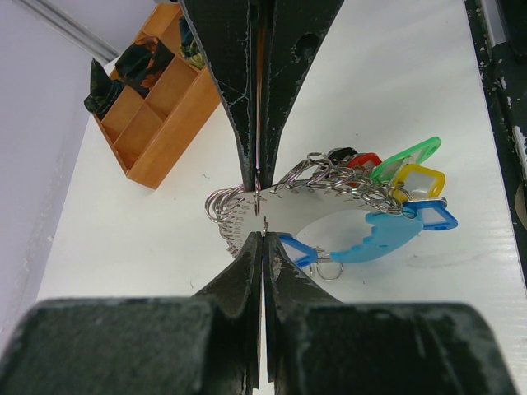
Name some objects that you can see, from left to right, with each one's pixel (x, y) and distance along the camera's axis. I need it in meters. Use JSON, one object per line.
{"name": "dark patterned cloth", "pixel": [140, 67], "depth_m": 0.488}
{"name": "wooden compartment box", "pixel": [147, 136], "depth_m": 0.495}
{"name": "red key tag", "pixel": [367, 161], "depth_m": 0.160}
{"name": "yellow key tag", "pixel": [420, 182], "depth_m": 0.173}
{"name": "green key tag", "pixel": [420, 152], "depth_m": 0.167}
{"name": "blue key tag", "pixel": [433, 212], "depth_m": 0.170}

